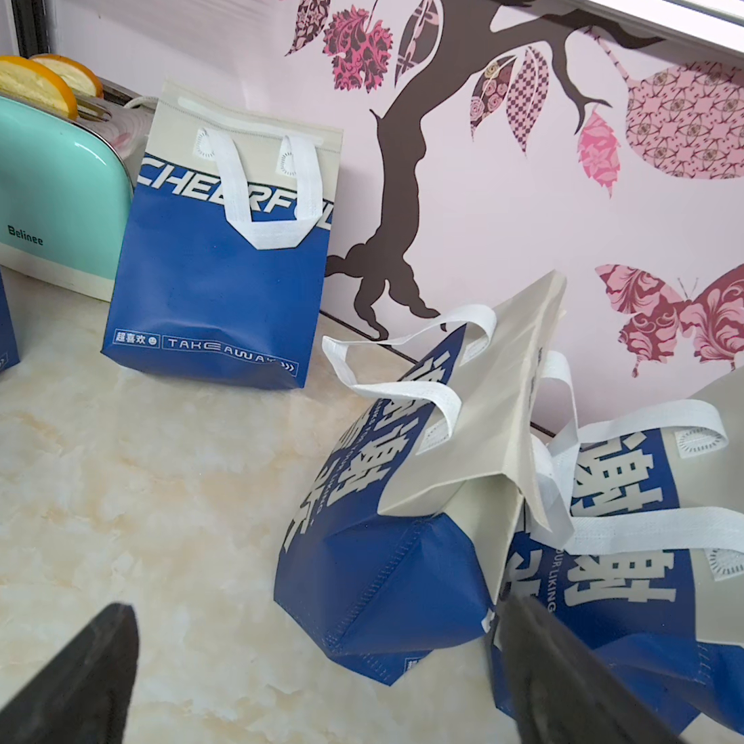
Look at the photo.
In this image, how far are the gripper's fingertips from the shut bag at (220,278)? A rough figure will do. Looks like 15 inches.
